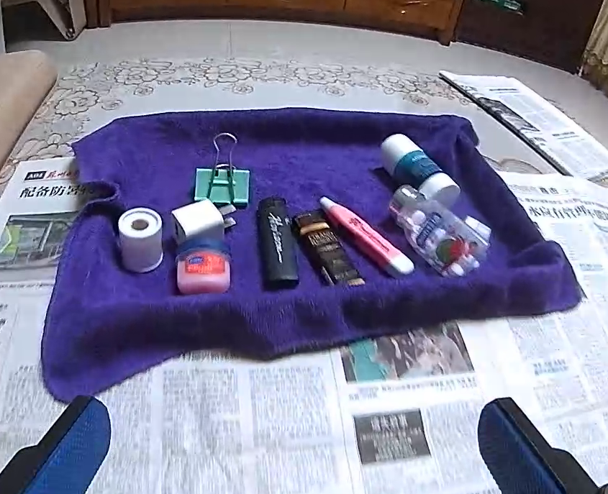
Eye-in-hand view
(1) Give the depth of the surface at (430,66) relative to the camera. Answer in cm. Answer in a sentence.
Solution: The surface at (430,66) sits about 181.8 cm away.
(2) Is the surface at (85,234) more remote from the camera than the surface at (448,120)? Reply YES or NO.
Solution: NO
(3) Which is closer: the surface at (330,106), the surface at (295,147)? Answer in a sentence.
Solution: The surface at (295,147) is in front.
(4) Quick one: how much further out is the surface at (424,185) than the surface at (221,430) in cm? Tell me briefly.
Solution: About 12.6 cm.
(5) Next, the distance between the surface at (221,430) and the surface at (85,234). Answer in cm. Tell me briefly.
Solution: Close to 14.6 cm.
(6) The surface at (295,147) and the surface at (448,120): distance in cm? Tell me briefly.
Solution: approx 16.0 cm
